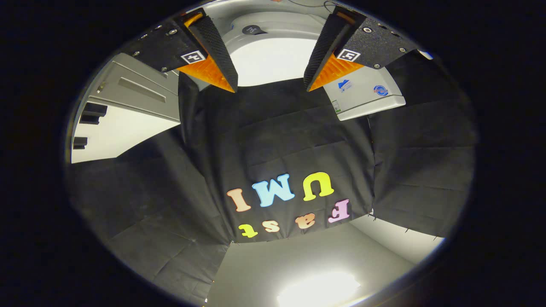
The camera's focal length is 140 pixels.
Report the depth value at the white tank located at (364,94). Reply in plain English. About 0.39 m from the camera.
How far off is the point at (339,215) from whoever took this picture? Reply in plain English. Roughly 1.44 m.
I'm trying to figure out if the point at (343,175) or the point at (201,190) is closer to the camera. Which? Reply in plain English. I'd say the point at (201,190).
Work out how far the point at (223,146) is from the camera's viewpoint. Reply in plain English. 1.19 m, roughly.
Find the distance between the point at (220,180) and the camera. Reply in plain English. I'd say 1.24 m.
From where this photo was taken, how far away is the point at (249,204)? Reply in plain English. Roughly 1.34 m.
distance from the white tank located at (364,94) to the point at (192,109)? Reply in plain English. That's roughly 1.17 m.
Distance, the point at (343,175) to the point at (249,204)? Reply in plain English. Around 1.03 m.
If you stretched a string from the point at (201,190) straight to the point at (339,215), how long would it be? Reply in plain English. Looks like 1.64 m.
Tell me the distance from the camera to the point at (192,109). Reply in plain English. The depth is 1.00 m.
